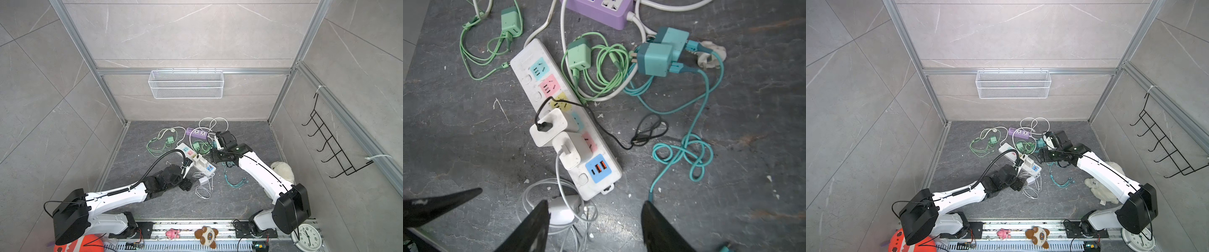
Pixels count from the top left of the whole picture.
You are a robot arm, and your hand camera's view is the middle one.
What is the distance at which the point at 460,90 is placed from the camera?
0.36 meters

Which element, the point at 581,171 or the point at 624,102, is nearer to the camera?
the point at 581,171

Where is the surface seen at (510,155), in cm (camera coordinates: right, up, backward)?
(-18.5, -6.0, -30.7)

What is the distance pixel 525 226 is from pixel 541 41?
1.144 ft

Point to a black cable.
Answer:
(637, 141)

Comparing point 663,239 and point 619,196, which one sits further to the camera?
point 619,196

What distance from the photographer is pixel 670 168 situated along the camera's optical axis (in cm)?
23.5

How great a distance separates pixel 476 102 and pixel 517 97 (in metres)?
0.12

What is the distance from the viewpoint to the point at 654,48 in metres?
0.20

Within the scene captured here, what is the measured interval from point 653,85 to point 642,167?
138 mm

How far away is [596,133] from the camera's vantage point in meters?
0.24

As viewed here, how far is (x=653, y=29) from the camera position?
0.866 feet

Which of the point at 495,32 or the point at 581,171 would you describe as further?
the point at 495,32

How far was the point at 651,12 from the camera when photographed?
268mm

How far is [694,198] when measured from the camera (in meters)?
0.22

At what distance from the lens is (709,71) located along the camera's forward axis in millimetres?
237

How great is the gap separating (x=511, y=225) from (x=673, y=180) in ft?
1.07

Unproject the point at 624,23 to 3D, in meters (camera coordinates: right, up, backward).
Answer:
(0.054, 0.183, -0.268)
